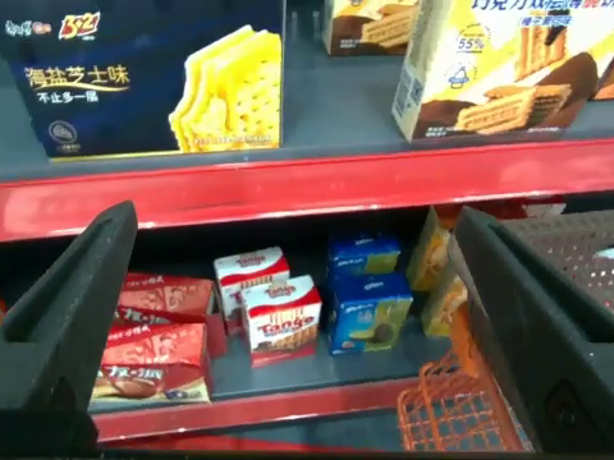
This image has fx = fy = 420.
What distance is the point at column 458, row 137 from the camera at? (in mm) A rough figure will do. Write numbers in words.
three hundred eight millimetres
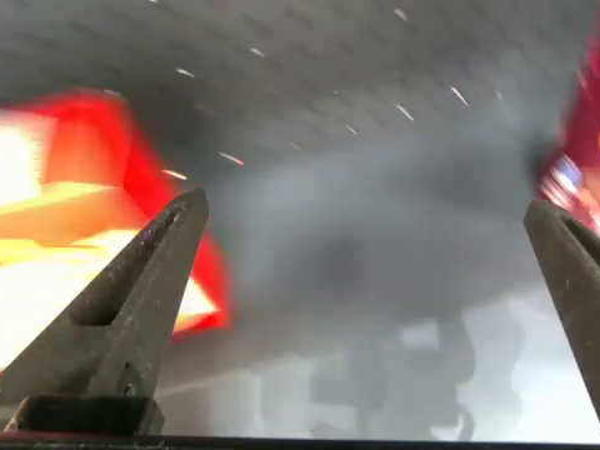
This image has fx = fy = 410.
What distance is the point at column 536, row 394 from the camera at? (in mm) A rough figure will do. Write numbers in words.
two hundred fifteen millimetres
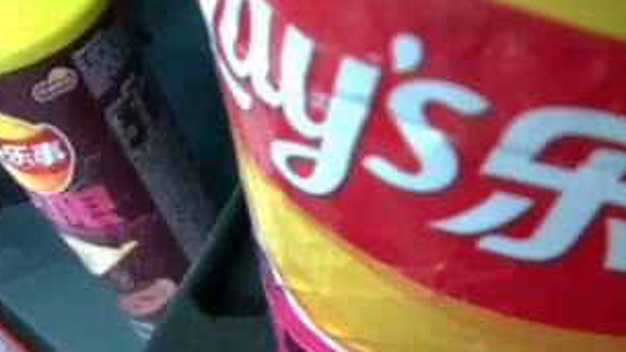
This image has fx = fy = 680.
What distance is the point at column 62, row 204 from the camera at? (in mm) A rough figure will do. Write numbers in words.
two hundred ninety-four millimetres
